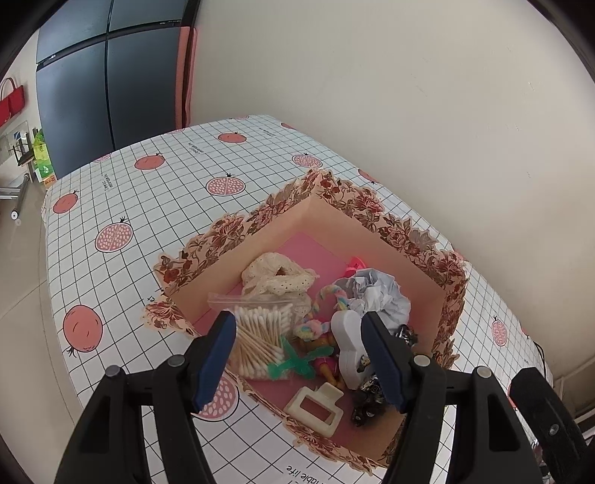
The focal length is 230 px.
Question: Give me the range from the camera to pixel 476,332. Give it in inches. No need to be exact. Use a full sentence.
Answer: In camera coordinates, pixel 476,332 has a depth of 12 inches.

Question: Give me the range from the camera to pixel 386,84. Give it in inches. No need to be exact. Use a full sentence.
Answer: In camera coordinates, pixel 386,84 has a depth of 18 inches.

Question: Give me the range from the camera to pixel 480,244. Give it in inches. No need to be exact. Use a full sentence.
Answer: In camera coordinates, pixel 480,244 has a depth of 17 inches.

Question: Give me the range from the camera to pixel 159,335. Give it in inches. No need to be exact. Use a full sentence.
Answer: In camera coordinates, pixel 159,335 has a depth of 8 inches.

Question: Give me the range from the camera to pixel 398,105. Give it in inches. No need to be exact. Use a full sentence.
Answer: In camera coordinates, pixel 398,105 has a depth of 18 inches.

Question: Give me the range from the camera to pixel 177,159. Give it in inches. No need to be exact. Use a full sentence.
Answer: In camera coordinates, pixel 177,159 has a depth of 17 inches.

